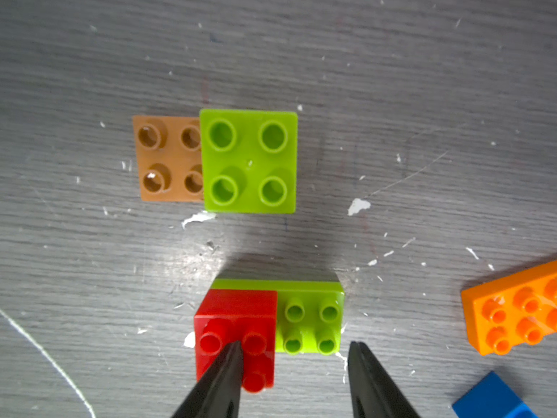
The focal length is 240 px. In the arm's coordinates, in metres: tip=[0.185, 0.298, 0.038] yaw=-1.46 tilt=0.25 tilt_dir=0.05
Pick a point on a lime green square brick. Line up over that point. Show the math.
Lime green square brick: at (248, 161)
Going straight down, the gripper lands at: (304, 326)
Offset right in the image ~ -0.020 m
Offset up in the image ~ 0.068 m
Image right, in the arm's axes = (cos(yaw), sin(yaw)) = (cos(-1.46), sin(-1.46)) = (0.111, -0.994)
Image up, in the arm's axes = (-sin(yaw), cos(yaw)) = (0.994, 0.111)
Move = offset right * image right + offset up * image up = -0.020 * (0.111, -0.994) + 0.068 * (0.994, 0.111) = (0.065, 0.027) m
Goal = tip + move = (0.185, 0.298) + (0.065, 0.027) = (0.250, 0.325) m
Length of the move = sqrt(0.065**2 + 0.027**2) = 0.070 m
Already lined up (within 0.02 m)? 0.070 >= 0.02, so no
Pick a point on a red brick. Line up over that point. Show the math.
Red brick: at (235, 326)
Going straight down, the gripper lands at: (304, 326)
Offset right in the image ~ -0.027 m
Offset up in the image ~ 0.010 m
Image right, in the arm's axes = (cos(yaw), sin(yaw)) = (cos(-1.46), sin(-1.46)) = (0.111, -0.994)
Image up, in the arm's axes = (-sin(yaw), cos(yaw)) = (0.994, 0.111)
Move = offset right * image right + offset up * image up = -0.027 * (0.111, -0.994) + 0.010 * (0.994, 0.111) = (0.007, 0.028) m
Goal = tip + move = (0.185, 0.298) + (0.007, 0.028) = (0.192, 0.326) m
Length of the move = sqrt(0.007**2 + 0.028**2) = 0.029 m
Already lined up (within 0.02 m)? 0.029 >= 0.02, so no
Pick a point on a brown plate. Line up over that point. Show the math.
Brown plate: at (166, 159)
Going straight down, the gripper lands at: (304, 326)
Offset right in the image ~ -0.055 m
Offset up in the image ~ 0.068 m
Image right, in the arm's axes = (cos(yaw), sin(yaw)) = (cos(-1.46), sin(-1.46)) = (0.111, -0.994)
Image up, in the arm's axes = (-sin(yaw), cos(yaw)) = (0.994, 0.111)
Move = offset right * image right + offset up * image up = -0.055 * (0.111, -0.994) + 0.068 * (0.994, 0.111) = (0.061, 0.062) m
Goal = tip + move = (0.185, 0.298) + (0.061, 0.062) = (0.246, 0.360) m
Length of the move = sqrt(0.061**2 + 0.062**2) = 0.087 m
Already lined up (within 0.02 m)? 0.087 >= 0.02, so no
